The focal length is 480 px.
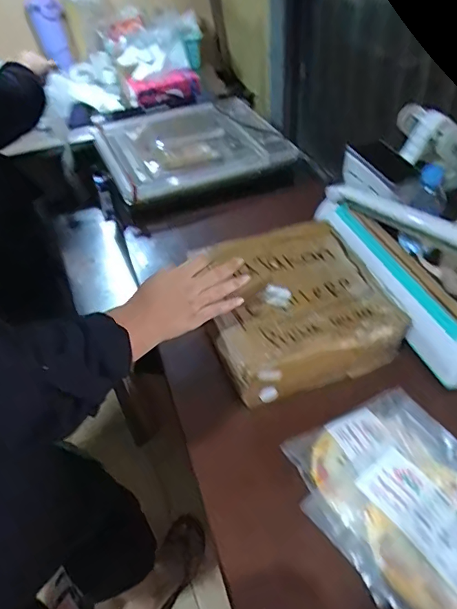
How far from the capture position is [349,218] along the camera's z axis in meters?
0.840

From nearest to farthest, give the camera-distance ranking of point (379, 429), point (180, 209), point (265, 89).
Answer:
1. point (379, 429)
2. point (180, 209)
3. point (265, 89)

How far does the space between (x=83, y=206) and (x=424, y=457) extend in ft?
4.078

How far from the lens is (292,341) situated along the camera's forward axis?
64.2cm

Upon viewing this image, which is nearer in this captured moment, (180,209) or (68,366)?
(68,366)

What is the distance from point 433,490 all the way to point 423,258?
447 mm

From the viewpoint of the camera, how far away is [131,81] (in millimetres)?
1330

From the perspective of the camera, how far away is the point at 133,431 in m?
1.457

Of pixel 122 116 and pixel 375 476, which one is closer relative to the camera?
pixel 375 476

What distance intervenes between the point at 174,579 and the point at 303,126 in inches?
56.96

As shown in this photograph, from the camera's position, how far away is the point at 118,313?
0.557 metres

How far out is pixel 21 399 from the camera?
391 mm

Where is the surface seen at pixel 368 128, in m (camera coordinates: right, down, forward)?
(0.461, -0.578, 1.577)

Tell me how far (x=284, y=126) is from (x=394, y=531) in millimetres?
1453

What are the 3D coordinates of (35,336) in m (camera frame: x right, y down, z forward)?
(-0.148, 0.025, 0.368)

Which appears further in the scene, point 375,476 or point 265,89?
point 265,89

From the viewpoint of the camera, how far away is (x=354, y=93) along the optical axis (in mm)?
1572

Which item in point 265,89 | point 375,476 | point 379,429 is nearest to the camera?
point 375,476

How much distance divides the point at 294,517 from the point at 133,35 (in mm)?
1535

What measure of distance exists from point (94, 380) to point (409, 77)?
4.393 feet

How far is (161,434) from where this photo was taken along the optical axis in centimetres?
147.9

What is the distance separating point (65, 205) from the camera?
1.444 m

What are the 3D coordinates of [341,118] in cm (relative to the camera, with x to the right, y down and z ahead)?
(38.2, -62.8, 161.9)
